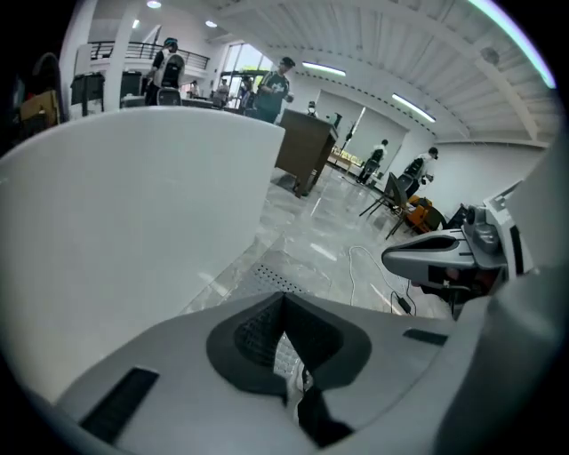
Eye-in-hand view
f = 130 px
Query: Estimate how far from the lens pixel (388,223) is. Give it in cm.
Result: approximately 192.3 centimetres
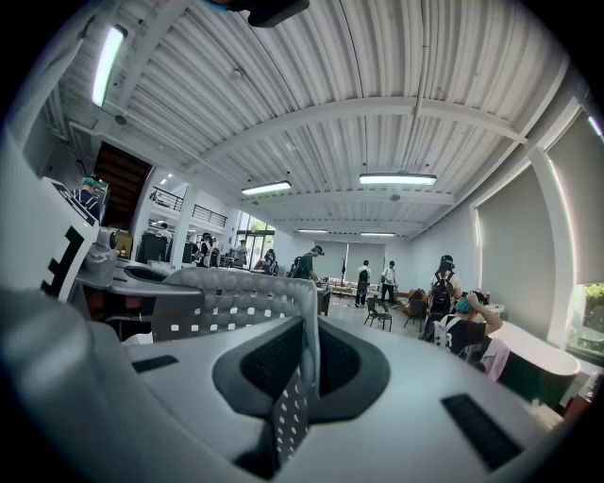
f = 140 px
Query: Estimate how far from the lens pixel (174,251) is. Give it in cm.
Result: approximately 239.5 centimetres
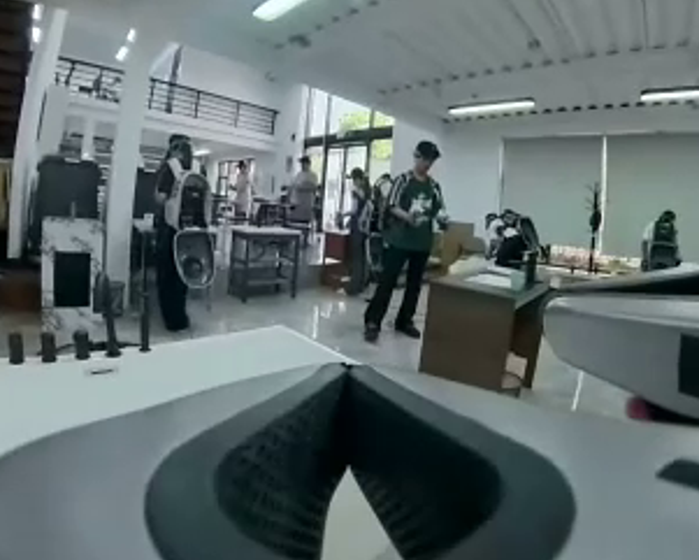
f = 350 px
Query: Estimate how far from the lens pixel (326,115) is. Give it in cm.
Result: approximately 485.3 centimetres
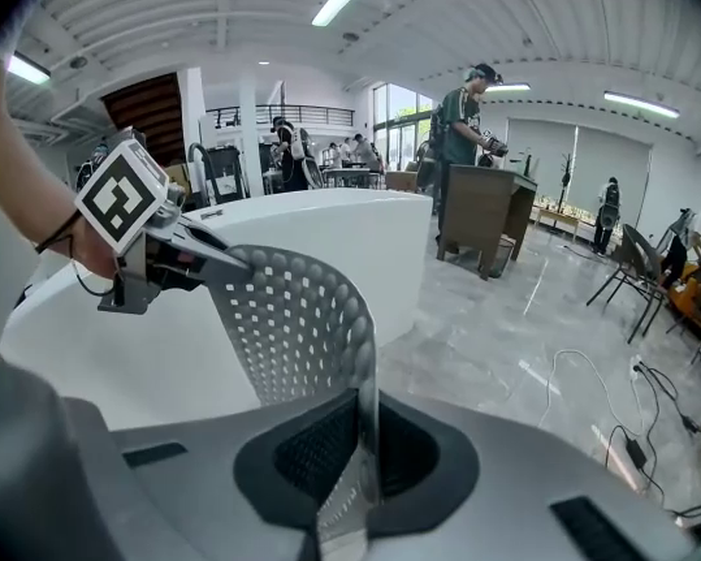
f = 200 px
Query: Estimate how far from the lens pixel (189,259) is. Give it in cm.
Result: approximately 17.5 centimetres
